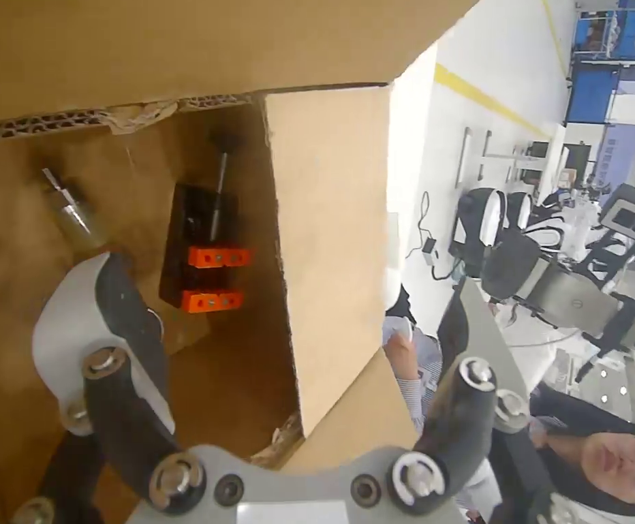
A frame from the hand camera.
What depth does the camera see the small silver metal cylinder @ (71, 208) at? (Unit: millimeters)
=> 217 millimeters
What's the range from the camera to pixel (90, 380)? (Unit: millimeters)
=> 70 millimeters
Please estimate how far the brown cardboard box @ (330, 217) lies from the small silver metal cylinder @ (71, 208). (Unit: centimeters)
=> 18.0 centimeters
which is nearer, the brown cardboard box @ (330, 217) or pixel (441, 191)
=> the brown cardboard box @ (330, 217)
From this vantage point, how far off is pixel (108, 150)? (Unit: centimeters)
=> 23.5 centimeters
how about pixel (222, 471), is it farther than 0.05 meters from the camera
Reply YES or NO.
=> YES
